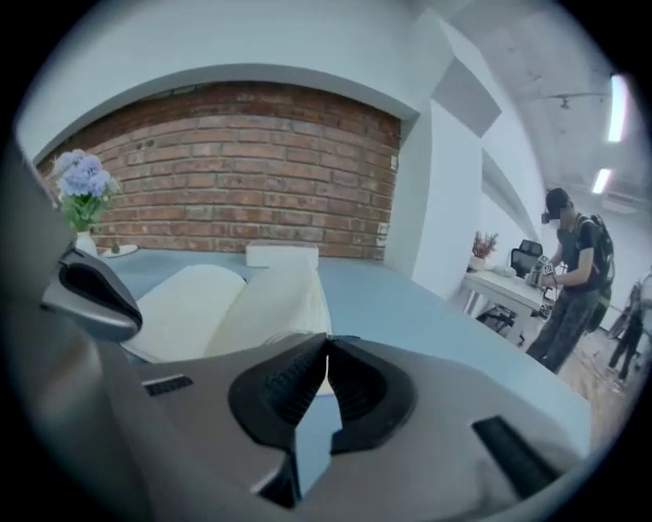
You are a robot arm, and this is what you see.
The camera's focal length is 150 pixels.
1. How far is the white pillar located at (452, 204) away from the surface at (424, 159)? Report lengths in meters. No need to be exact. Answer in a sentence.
Going straight from the white pillar located at (452, 204) to the surface at (424, 159) covers 0.21m.
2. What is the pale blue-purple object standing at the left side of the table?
A bunch of flowers
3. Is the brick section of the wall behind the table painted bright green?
No, the brick section of the wall is reddish-brown.
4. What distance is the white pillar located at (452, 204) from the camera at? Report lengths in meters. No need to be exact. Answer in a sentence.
The white pillar located at (452, 204) sits 0.50m from the camera.
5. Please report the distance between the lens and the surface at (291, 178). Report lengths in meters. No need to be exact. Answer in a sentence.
The depth of the surface at (291, 178) is 0.52m.
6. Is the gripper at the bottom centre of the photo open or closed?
Nearly closed
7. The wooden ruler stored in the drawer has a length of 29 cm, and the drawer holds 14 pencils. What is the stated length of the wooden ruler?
29 cm
